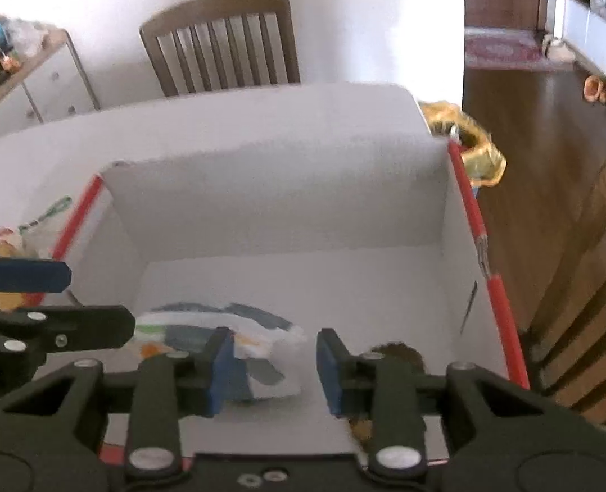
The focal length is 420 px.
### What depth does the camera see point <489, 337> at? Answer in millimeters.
Looks like 196 mm.

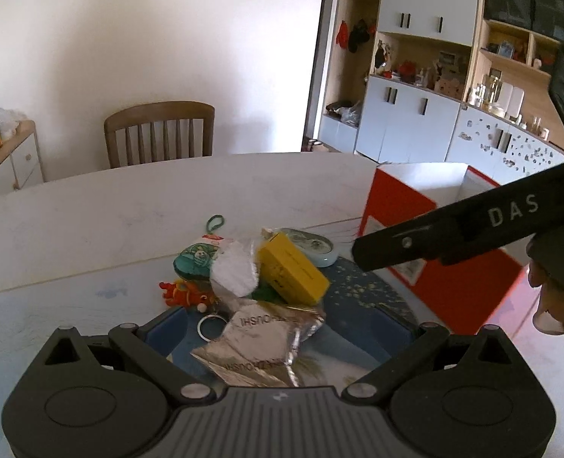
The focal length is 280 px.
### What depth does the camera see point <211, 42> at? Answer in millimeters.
Looks like 975 mm.

